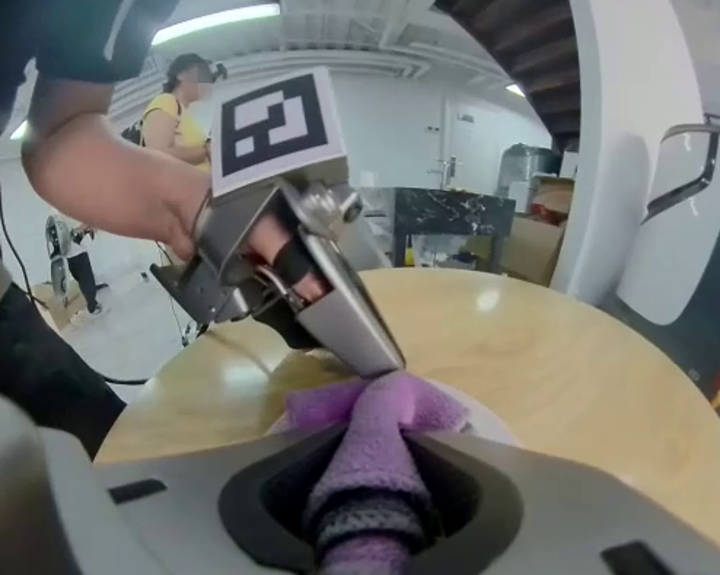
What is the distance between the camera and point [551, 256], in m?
around 0.703 m

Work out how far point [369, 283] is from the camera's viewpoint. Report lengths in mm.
around 315 mm

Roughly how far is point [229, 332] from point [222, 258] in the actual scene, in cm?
around 16.3 cm

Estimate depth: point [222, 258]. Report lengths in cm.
around 9.5 cm

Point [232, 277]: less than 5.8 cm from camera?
no

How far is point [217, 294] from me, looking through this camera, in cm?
around 12.0 cm

